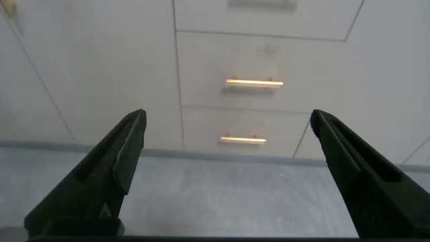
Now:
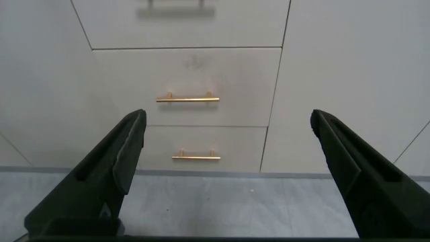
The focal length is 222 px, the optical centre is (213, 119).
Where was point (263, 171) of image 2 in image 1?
[296, 156]
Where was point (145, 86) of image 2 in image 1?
[214, 68]
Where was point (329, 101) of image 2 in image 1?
[371, 94]
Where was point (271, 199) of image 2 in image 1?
[301, 183]
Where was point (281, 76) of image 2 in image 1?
[337, 68]
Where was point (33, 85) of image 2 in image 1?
[107, 60]
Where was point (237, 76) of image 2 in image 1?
[300, 65]
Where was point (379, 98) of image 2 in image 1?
[414, 94]
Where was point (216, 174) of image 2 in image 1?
[248, 159]
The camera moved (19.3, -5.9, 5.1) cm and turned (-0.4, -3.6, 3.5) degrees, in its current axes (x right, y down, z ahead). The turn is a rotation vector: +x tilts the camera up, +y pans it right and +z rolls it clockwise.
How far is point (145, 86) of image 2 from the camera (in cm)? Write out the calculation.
Same point in image 1: (214, 68)
Lens distortion: small
With the camera's turn undone = (214, 68) rotated by (0.4, 3.6, -3.5) degrees = (225, 66)
Disparity in x = 225 − 145 = 80 px
Pixels from centre = 225 − 213 = 12 px
Depth = (focal length × move right − pixels from centre × move ahead) / disparity = (222 × 19.3 − 12 × 5.1) / 80 = (4284.6 − 61.2) / 80 = 4223.4 / 80 = 52.8 cm
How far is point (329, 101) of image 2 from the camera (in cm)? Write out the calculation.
Same point in image 1: (371, 94)
Lens distortion: small
With the camera's turn undone = (371, 94) rotated by (0.4, 3.6, -3.5) degrees = (391, 81)
Disparity in x = 391 − 329 = 62 px
Pixels from centre = 391 − 213 = 178 px
Depth = (focal length × move right − pixels from centre × move ahead) / disparity = (222 × 19.3 − 178 × 5.1) / 62 = (4284.6 − 907.8) / 62 = 3376.8 / 62 = 54.5 cm
